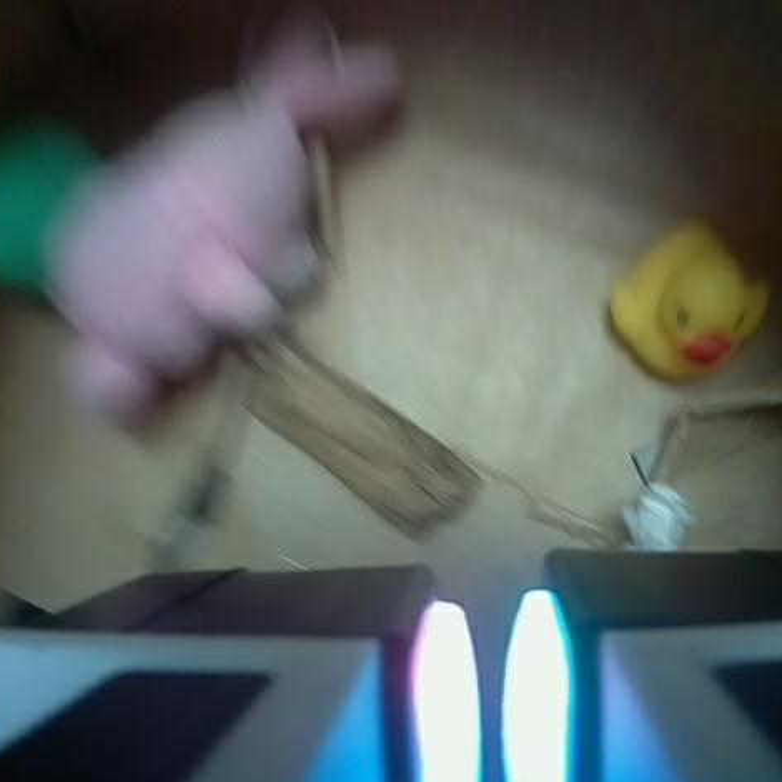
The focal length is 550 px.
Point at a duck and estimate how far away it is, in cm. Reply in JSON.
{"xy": [684, 306], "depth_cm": 11.8}
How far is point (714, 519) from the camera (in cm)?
13.6
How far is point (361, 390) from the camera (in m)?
0.13
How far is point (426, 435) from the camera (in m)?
0.14
